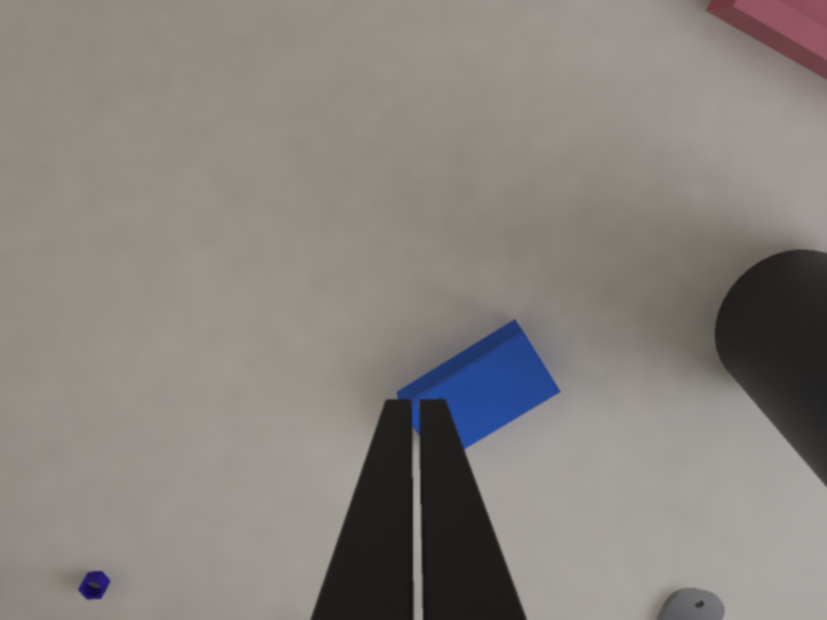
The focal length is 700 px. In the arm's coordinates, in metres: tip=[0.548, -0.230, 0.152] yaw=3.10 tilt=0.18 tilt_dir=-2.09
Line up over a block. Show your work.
Block: at (486, 384)
Where the gripper would land: (379, 235)
Offset right in the image: about 0.036 m
Offset up in the image: about -0.052 m
Image right, in the arm's axes = (cos(yaw), sin(yaw)) = (cos(3.10), sin(3.10)) = (-0.999, 0.042)
Image up, in the arm's axes = (-sin(yaw), cos(yaw)) = (-0.042, -0.999)
Move = offset right * image right + offset up * image up = 0.036 * (-0.999, 0.042) + (-0.052) * (-0.042, -0.999) = (-0.034, 0.053) m
New position = tip + move = (0.548, -0.230) + (-0.034, 0.053) = (0.514, -0.177) m
Distance to move = sqrt((-0.034)^2 + 0.053^2) = 0.063 m
Lined up already (within 0.02 m)? 0.063 >= 0.02, so no
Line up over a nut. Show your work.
Nut: at (89, 589)
Where the gripper would land: (379, 235)
Offset right in the image: about -0.118 m
Offset up in the image: about -0.139 m
Image right, in the arm's axes = (cos(yaw), sin(yaw)) = (cos(3.10), sin(3.10)) = (-0.999, 0.042)
Image up, in the arm's axes = (-sin(yaw), cos(yaw)) = (-0.042, -0.999)
Move = offset right * image right + offset up * image up = -0.118 * (-0.999, 0.042) + (-0.139) * (-0.042, -0.999) = (0.124, 0.134) m
New position = tip + move = (0.548, -0.230) + (0.124, 0.134) = (0.672, -0.096) m
Distance to move = sqrt(0.124^2 + 0.134^2) = 0.183 m
Lined up already (within 0.02 m)? 0.183 >= 0.02, so no
